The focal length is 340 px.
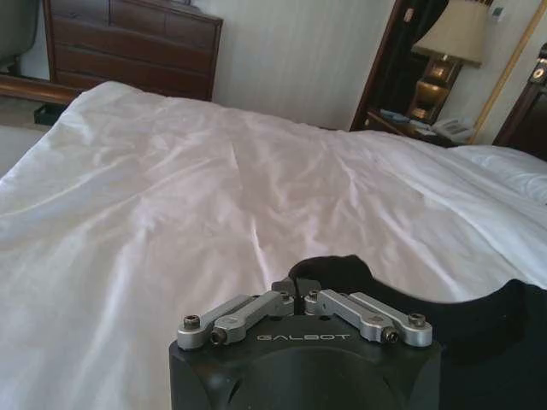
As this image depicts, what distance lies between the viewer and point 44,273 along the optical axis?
41.4cm

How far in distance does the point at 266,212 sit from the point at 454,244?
0.436 m

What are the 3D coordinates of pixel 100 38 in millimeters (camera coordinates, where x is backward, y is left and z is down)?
(-2244, 1173, -1150)

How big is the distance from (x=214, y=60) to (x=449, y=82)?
1644 millimetres

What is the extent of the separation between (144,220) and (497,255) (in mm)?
748

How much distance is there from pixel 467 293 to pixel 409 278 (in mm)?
112

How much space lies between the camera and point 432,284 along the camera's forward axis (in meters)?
0.614

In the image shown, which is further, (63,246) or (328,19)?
(328,19)

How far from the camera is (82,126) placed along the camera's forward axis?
2.645ft

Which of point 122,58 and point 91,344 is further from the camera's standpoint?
point 122,58

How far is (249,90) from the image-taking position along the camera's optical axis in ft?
10.113

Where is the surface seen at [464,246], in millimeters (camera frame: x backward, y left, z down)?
(-758, -429, 83)

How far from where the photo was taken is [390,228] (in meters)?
0.775

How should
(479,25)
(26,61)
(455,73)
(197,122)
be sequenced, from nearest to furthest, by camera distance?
1. (197,122)
2. (479,25)
3. (455,73)
4. (26,61)

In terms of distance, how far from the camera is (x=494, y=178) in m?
1.166

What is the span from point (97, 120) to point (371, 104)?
292.0cm

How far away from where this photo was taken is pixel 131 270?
455 millimetres

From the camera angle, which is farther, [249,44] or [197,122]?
[249,44]

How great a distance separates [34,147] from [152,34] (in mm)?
1982

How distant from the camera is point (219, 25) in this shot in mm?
2375

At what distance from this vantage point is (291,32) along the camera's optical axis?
9.568 feet

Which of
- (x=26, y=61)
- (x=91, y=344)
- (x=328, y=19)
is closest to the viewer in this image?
(x=91, y=344)

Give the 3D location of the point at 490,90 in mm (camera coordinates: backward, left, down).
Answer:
(-1991, -1283, -709)
